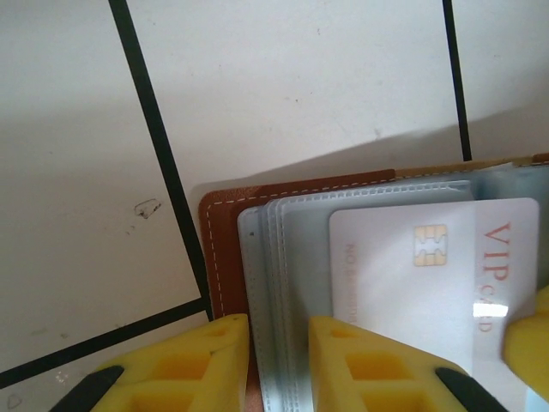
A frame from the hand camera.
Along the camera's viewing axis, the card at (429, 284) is 9.1 cm out.
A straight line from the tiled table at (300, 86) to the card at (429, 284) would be 6.6 cm long.
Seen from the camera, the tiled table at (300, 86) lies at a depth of 9.7 cm.
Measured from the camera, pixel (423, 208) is 8.8 cm away.
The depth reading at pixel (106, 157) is 8.3 cm.
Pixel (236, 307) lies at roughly 9.4 cm from the camera.
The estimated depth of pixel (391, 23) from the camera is 10.4 cm.
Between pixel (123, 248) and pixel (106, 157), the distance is 2.3 cm.
